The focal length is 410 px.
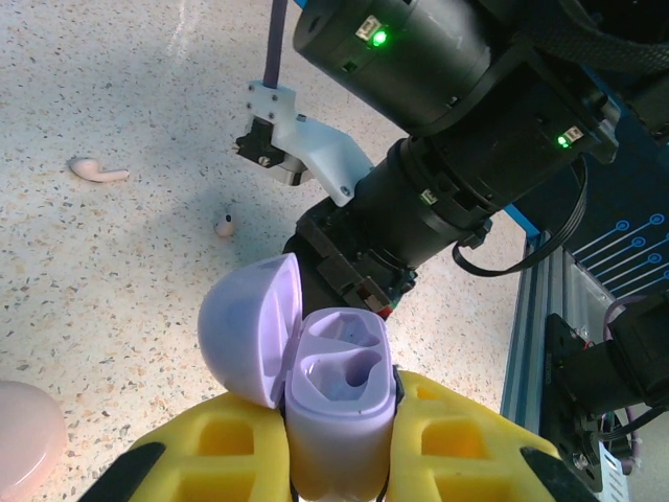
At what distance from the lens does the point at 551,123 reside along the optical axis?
5.97 inches

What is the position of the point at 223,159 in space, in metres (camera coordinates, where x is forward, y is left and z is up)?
(0.335, 0.092, 0.075)

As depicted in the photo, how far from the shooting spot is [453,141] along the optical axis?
0.171 meters

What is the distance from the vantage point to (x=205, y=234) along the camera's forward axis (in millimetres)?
284

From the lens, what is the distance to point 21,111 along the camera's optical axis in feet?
0.836

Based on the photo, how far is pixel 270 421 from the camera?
0.068m

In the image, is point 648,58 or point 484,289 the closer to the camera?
point 648,58

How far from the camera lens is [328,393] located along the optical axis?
0.248 feet

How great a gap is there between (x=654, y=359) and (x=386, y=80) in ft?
1.194

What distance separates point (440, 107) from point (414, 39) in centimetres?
2.7

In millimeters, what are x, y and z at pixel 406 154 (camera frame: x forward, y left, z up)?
(188, -33, 45)

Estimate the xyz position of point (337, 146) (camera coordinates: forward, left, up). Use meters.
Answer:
(0.224, -0.001, 0.057)

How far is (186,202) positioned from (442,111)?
0.204 meters

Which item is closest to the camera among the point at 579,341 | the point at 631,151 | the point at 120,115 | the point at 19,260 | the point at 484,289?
the point at 19,260

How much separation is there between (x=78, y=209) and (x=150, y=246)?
4.5cm

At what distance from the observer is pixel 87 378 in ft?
0.648

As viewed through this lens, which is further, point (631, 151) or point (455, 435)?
point (631, 151)

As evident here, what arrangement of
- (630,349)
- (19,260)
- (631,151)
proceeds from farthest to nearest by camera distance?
1. (631,151)
2. (630,349)
3. (19,260)

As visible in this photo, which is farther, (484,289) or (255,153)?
(484,289)

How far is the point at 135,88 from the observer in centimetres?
32.2

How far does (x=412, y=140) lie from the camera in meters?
0.190

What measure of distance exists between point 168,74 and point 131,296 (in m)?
0.220

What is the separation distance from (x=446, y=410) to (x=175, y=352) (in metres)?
0.194
